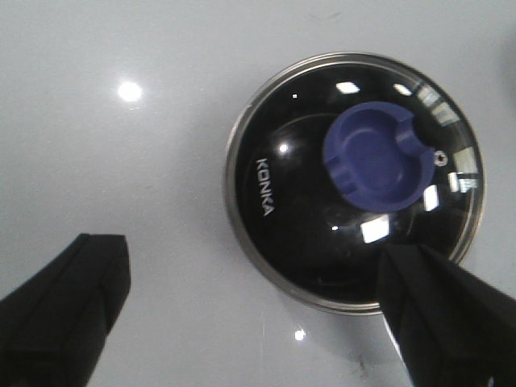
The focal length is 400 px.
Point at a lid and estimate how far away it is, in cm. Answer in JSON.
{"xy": [353, 156], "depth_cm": 21.4}
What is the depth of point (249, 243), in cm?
25.3
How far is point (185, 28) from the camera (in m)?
0.368
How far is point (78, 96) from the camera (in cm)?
35.3
